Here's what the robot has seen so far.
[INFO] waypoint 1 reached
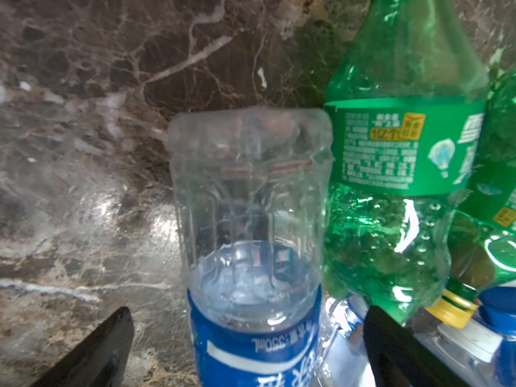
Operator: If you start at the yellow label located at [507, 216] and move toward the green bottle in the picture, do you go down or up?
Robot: Up.
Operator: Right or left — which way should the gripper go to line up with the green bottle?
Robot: Right.
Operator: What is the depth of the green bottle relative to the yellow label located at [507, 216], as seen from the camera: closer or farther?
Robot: Closer.
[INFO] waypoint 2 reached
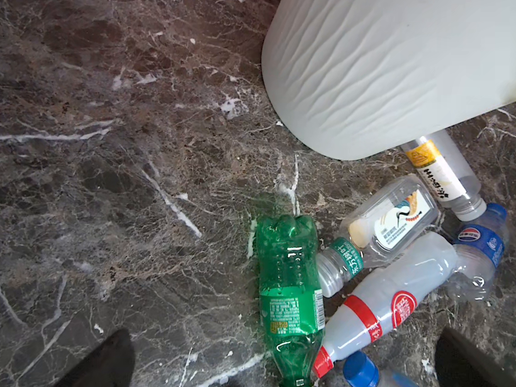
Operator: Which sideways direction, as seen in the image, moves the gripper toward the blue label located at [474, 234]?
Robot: Right.
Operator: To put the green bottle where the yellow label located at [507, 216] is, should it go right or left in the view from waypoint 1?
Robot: Right.
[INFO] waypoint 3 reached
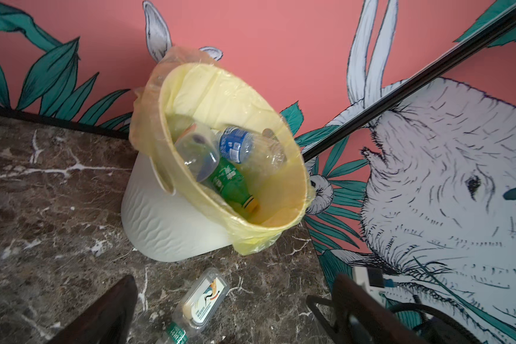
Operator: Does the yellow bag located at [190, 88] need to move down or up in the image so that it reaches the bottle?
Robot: Down.
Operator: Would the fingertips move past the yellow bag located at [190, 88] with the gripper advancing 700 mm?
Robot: Yes.
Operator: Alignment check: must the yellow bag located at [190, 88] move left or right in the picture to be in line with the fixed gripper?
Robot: Right.
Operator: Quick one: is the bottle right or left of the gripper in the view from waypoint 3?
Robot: Left.
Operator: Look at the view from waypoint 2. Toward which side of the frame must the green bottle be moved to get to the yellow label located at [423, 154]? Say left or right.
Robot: Right.
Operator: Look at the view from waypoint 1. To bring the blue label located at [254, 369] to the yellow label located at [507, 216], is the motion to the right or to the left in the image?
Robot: Right.
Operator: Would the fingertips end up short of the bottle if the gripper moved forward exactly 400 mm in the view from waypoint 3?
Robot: No.
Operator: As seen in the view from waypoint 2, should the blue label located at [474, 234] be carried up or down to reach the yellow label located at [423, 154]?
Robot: Up.
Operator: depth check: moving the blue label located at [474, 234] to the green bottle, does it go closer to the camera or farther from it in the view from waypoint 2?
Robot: Closer.
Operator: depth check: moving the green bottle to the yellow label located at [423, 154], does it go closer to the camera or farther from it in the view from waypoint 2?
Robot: Farther.
